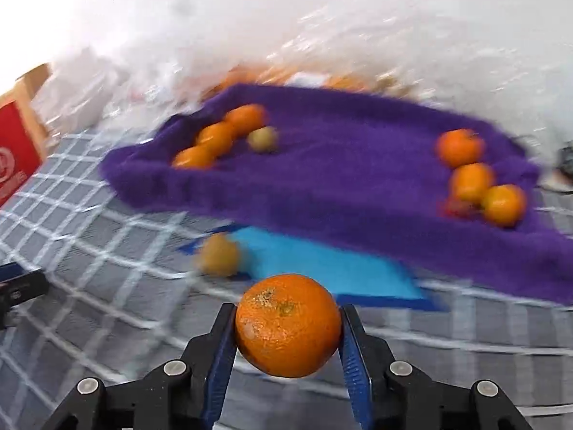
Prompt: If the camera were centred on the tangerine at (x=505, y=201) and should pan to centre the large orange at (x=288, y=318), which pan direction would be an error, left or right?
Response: right

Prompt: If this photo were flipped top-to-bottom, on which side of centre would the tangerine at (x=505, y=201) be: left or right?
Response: right

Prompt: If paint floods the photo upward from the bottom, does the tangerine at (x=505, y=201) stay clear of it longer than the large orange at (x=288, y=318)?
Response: yes

